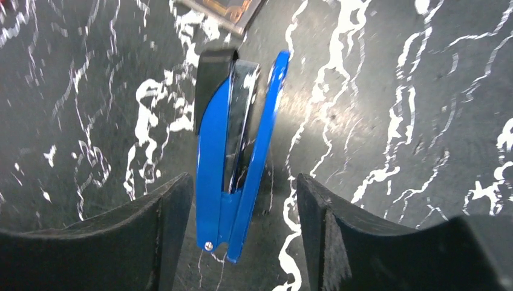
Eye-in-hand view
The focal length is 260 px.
Prompt: Is the book at column 230, row 18 positioned less than 70 millimeters from the arm's fingertips? True or false?
Response: False

Prompt: How far must the fingertips go to be at the blue stapler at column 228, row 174?
Response: Roughly 45 millimeters

